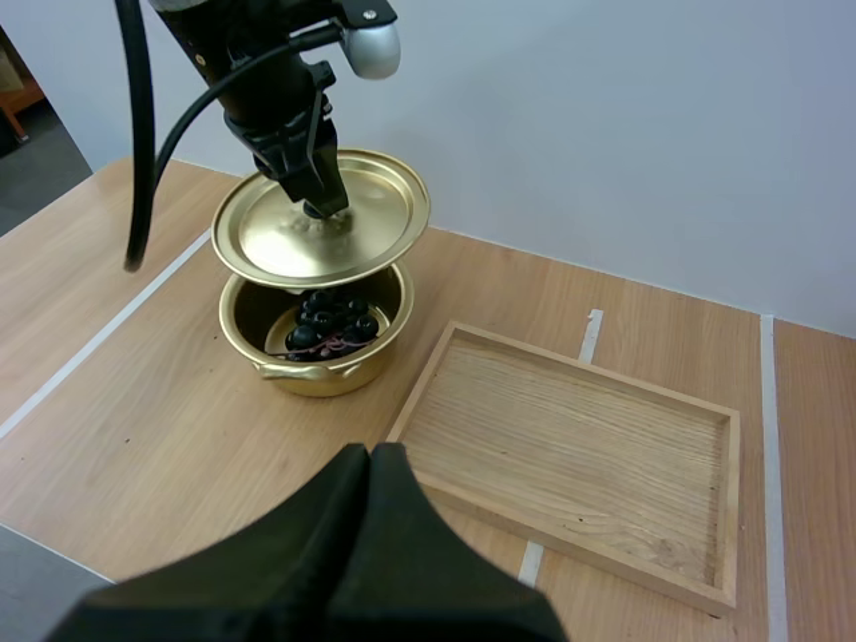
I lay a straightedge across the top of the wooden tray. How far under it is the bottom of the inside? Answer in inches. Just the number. 0.6
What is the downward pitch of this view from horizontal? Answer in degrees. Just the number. 49
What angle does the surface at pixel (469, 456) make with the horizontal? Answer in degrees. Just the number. 0
